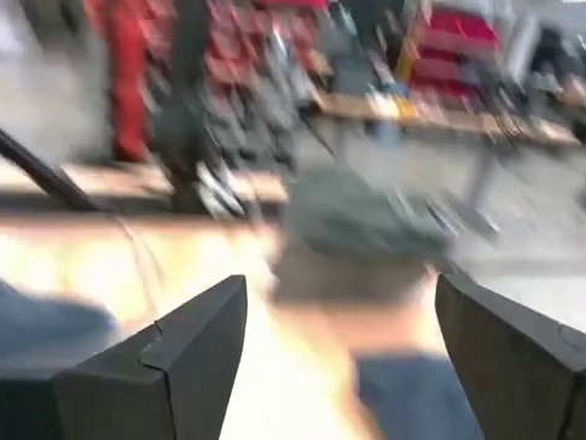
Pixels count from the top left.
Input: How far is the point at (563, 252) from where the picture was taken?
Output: 272.8 centimetres
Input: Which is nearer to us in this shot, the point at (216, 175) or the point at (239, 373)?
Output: the point at (239, 373)
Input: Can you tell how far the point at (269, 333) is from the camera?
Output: 42.0 centimetres
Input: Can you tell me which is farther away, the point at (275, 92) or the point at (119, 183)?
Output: the point at (275, 92)
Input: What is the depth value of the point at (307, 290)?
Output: 45.2 centimetres
